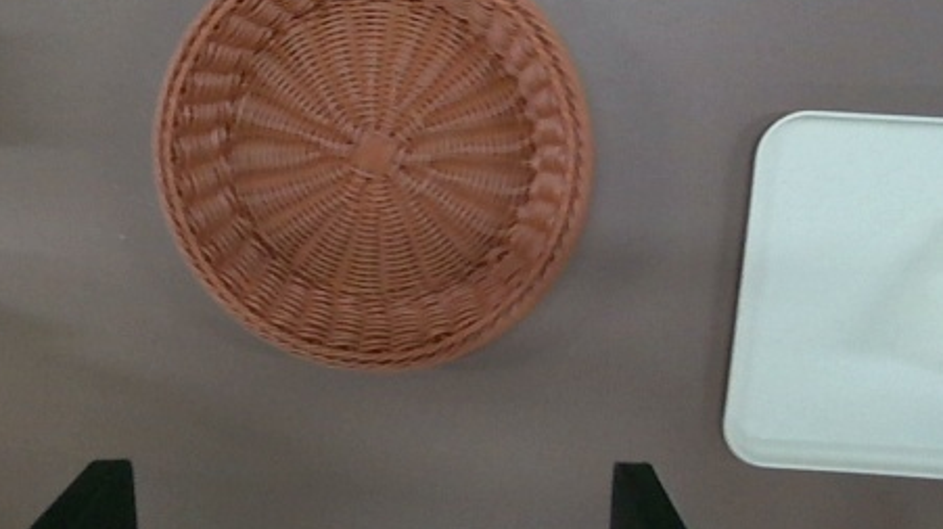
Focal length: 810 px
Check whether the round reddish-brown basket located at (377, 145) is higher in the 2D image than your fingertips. Yes.
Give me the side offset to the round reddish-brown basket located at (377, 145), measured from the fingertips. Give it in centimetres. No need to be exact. Left 3 centimetres.
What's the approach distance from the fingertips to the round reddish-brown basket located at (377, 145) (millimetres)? Approx. 428 millimetres.
